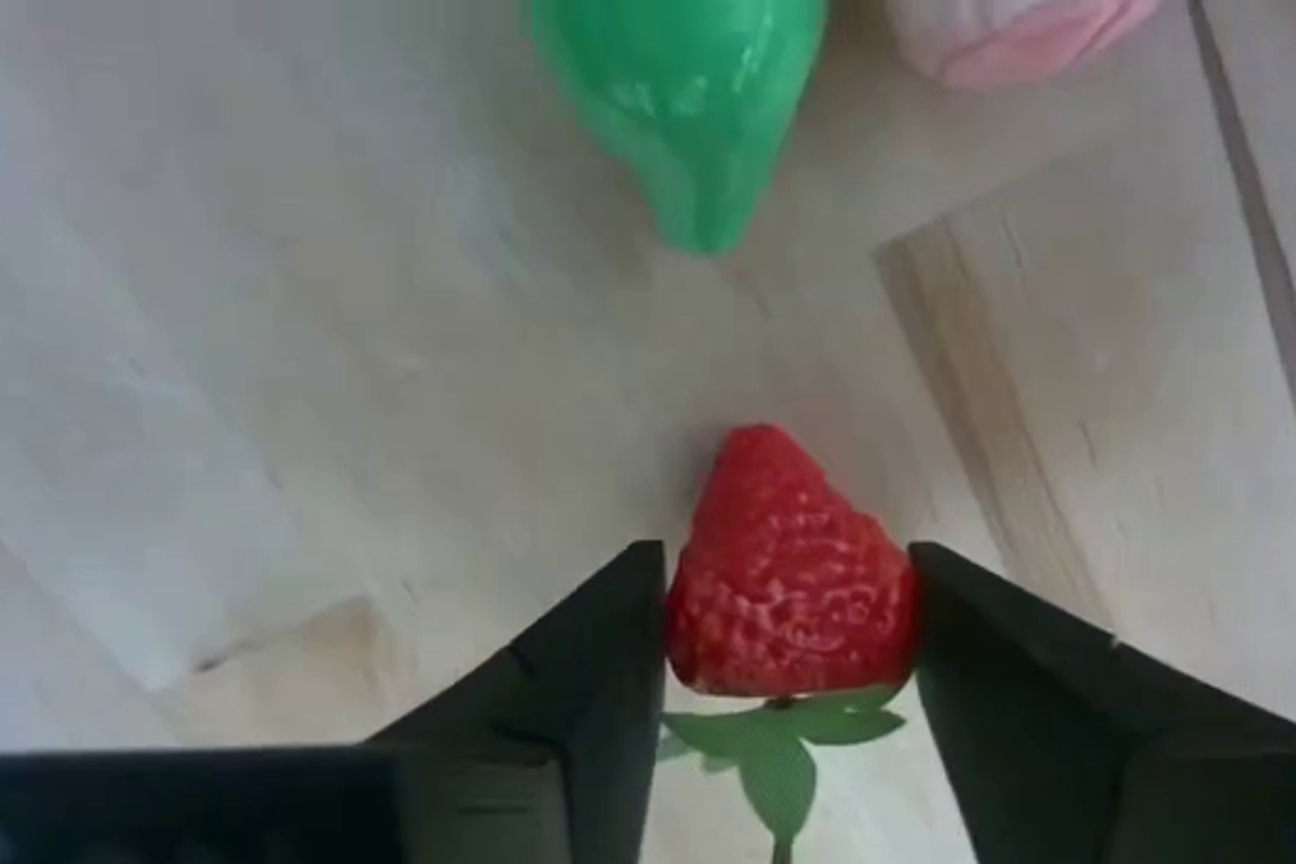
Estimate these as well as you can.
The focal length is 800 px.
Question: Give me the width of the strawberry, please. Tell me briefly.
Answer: For the strawberry, the width is 26 millimetres.

